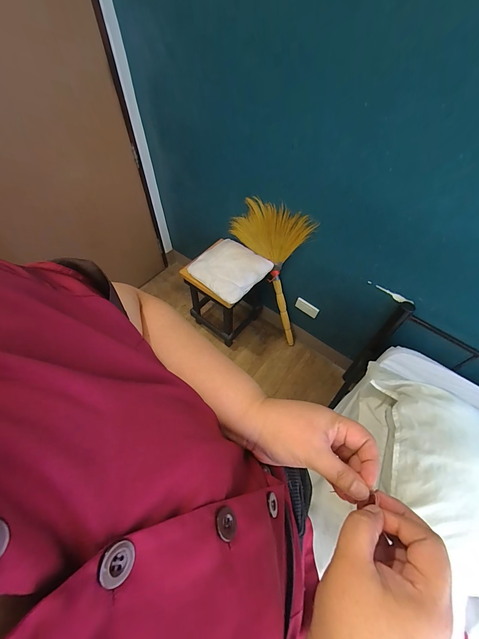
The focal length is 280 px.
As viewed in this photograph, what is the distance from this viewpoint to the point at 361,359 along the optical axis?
4.342 ft

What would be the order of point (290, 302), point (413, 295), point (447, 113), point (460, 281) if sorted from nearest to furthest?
point (447, 113), point (460, 281), point (413, 295), point (290, 302)

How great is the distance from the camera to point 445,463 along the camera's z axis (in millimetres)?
556

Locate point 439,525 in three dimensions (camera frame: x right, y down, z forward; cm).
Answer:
(36.7, 38.0, 51.1)

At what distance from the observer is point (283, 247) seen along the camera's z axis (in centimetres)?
121.8

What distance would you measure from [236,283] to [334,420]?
994mm

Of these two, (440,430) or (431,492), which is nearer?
(431,492)

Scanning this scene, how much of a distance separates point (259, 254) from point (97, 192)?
2.506 feet

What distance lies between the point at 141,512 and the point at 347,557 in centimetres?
15.7

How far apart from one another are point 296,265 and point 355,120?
568 mm

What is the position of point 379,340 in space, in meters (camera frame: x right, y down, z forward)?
(0.589, 0.087, 1.184)

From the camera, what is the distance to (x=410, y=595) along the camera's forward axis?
0.185 meters

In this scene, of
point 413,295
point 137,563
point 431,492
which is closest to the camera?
point 137,563

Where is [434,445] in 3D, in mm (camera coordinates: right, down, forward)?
(406, 262, 581)

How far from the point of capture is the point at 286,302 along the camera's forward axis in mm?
1470

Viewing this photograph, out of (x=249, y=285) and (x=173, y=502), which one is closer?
(x=173, y=502)

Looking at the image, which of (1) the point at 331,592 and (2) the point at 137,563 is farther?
(1) the point at 331,592

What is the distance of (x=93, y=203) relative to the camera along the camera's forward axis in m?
1.200

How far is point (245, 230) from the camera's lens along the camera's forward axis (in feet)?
4.314

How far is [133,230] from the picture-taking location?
5.211ft

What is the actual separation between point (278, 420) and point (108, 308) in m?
0.196

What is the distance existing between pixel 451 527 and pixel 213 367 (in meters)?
0.561

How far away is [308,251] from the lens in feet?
3.833
